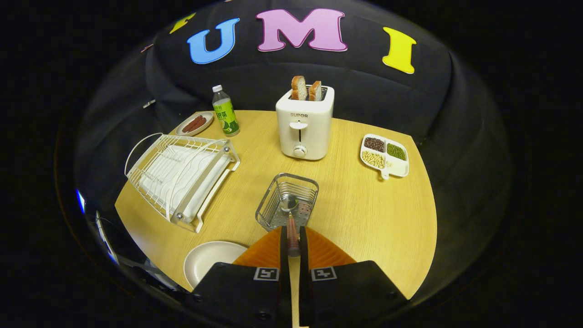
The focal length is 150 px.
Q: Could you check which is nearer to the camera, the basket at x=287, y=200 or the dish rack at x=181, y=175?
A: the basket
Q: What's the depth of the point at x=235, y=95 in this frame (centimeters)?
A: around 62.5 cm
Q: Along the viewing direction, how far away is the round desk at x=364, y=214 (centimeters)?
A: around 27.4 cm
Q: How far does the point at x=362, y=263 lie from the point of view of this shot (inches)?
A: around 2.6 in
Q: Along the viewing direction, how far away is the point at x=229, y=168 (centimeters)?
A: around 37.7 cm
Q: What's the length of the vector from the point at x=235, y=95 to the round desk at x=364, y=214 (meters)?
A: around 0.782 m
